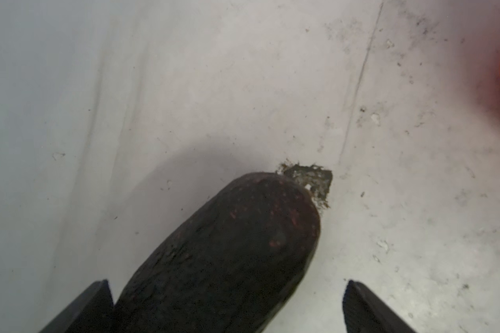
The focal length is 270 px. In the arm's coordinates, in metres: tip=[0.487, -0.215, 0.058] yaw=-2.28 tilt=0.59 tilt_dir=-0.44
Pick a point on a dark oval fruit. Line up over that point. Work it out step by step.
Dark oval fruit: pixel (205, 293)
Going straight down, the gripper lands at: (230, 301)
Error right in the picture ~ -0.007 m
Error up in the picture ~ 0.005 m
Picture right, in the arm's axes = (cos(yaw), sin(yaw)) = (cos(-2.28), sin(-2.28)) = (-0.651, -0.759)
Picture up, in the arm's axes = (-sin(yaw), cos(yaw)) = (0.759, -0.651)
Move = error right * picture right + error up * picture up = -0.007 * (-0.651, -0.759) + 0.005 * (0.759, -0.651) = (0.008, 0.002) m
Goal = tip + move = (0.487, -0.215) + (0.008, 0.002) = (0.495, -0.213) m
Length of the move = sqrt(0.008**2 + 0.002**2) = 0.008 m
Lined up already (within 0.02 m)? 0.008 < 0.02, so yes
